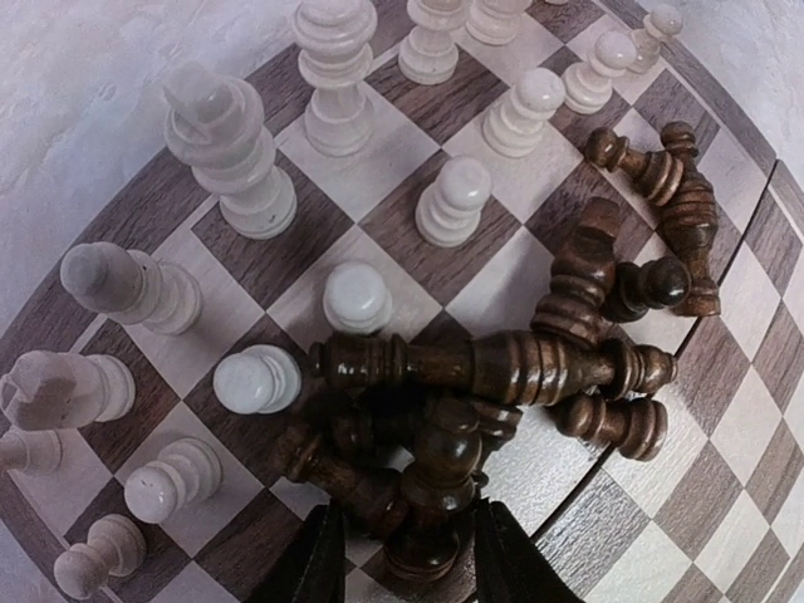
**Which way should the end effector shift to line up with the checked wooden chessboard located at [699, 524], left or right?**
Right

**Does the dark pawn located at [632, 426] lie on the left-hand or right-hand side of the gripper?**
Right

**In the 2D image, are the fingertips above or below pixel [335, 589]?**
Above

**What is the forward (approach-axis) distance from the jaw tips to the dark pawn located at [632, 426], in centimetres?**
0.9 cm

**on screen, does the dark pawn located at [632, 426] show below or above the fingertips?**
Above

